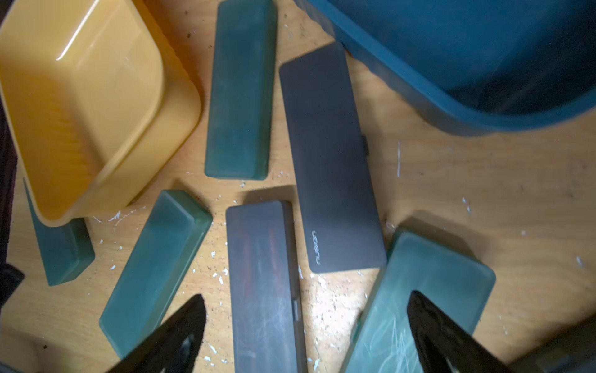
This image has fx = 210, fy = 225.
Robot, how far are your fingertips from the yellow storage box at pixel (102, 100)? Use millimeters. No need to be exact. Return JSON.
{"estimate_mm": 441}

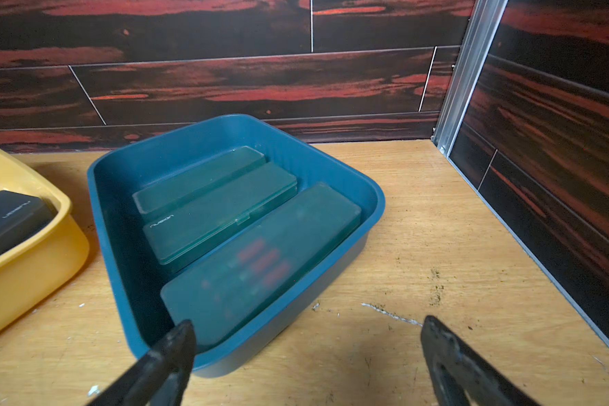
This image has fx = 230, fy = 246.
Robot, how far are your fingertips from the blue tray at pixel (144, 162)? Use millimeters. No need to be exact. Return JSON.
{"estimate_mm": 387}

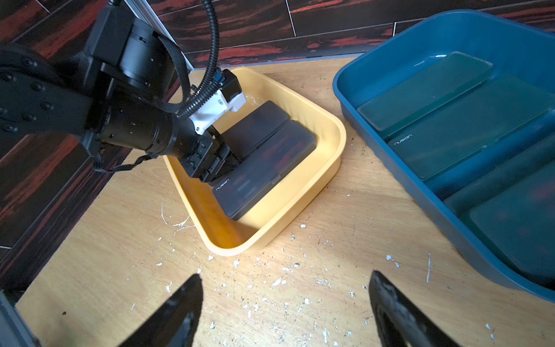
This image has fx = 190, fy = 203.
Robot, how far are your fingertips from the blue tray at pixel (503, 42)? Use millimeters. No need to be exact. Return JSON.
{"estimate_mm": 432}

